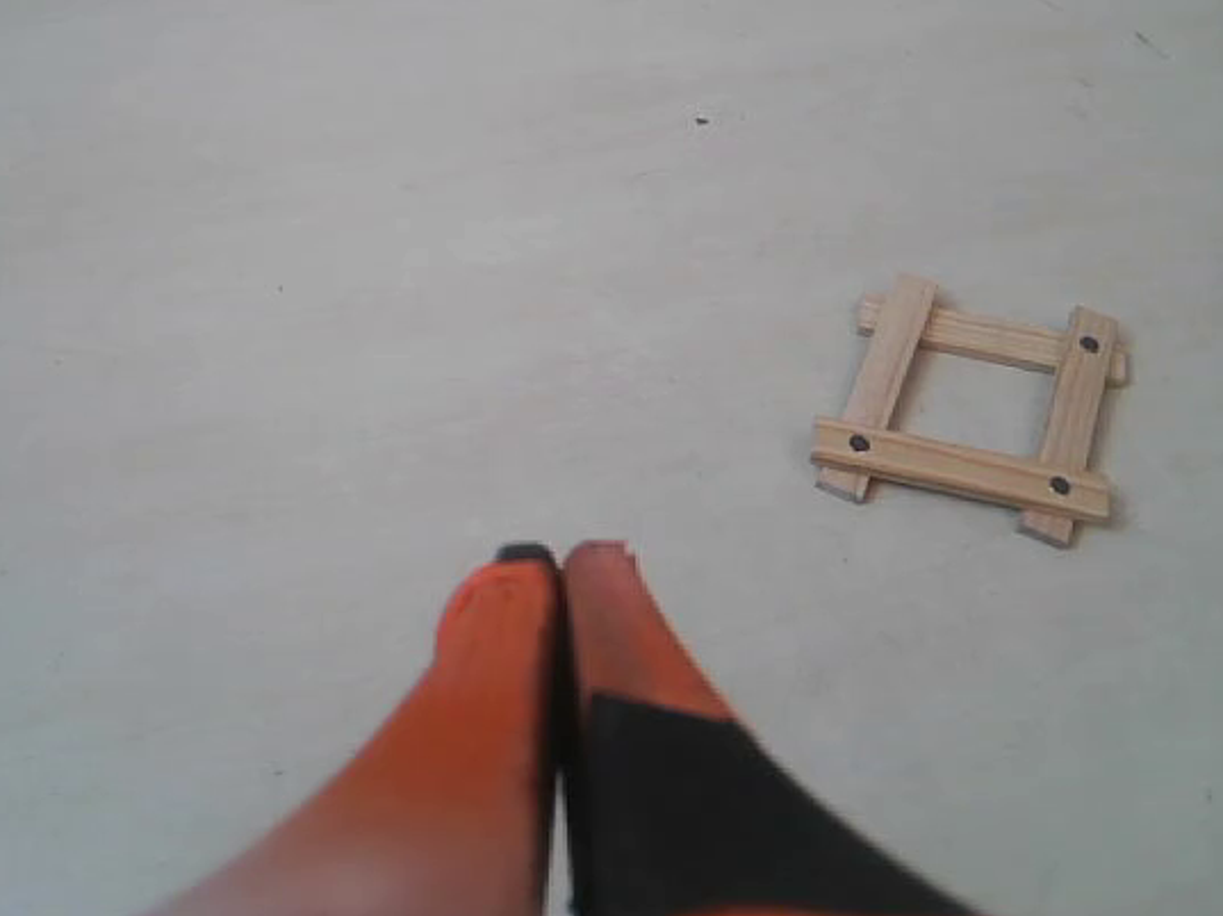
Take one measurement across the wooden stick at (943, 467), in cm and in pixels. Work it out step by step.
Actual size ≈ 11.0 cm
Edge pixels: (816, 440), (1108, 502)
Size in the image = √((1108 - 816)² + (502 - 440)²) = 299 px
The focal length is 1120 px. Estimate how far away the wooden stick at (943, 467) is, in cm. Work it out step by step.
Depth = focal length · actual size / size in the image = 1120 · 11.0 / 299 = 41.2 cm
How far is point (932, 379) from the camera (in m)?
0.471
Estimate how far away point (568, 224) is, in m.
0.513
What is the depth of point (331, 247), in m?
0.497
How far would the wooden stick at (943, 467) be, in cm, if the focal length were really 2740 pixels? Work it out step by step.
Depth = focal length · actual size / size in the image = 2740 · 11.0 / 299 = 100.8 cm
